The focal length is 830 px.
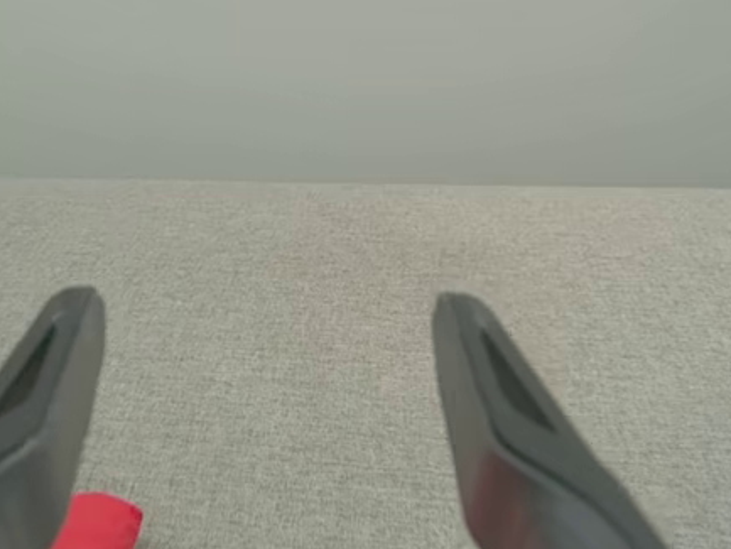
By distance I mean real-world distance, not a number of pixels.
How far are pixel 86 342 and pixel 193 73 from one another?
60.7 cm

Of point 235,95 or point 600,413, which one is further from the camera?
point 235,95

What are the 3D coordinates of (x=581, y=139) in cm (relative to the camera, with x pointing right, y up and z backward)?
(16.3, 10.4, -66.8)

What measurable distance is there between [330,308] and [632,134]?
0.392m

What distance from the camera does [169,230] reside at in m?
0.418

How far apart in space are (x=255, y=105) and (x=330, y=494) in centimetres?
46.8

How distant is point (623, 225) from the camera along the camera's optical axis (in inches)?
17.36

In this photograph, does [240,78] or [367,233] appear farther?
[240,78]

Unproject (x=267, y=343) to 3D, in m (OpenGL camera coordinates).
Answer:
(-0.040, -0.028, -0.332)

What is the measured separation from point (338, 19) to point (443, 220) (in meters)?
0.261

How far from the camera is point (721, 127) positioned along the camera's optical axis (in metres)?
0.651

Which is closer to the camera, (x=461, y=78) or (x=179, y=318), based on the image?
(x=179, y=318)

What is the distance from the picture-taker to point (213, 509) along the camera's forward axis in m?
0.261

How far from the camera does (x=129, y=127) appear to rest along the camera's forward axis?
0.703 m

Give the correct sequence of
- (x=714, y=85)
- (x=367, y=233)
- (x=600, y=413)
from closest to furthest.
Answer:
1. (x=600, y=413)
2. (x=367, y=233)
3. (x=714, y=85)

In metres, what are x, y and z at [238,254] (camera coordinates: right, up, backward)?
(-0.061, 0.009, -0.395)

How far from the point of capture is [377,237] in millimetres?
418

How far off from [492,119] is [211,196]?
0.282 meters

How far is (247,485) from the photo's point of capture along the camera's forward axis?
27.0 cm

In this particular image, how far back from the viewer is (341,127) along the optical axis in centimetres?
68.2

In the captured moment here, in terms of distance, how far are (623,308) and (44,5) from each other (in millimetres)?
522

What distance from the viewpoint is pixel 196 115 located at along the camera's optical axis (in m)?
0.689

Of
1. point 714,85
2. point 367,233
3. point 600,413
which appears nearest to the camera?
point 600,413
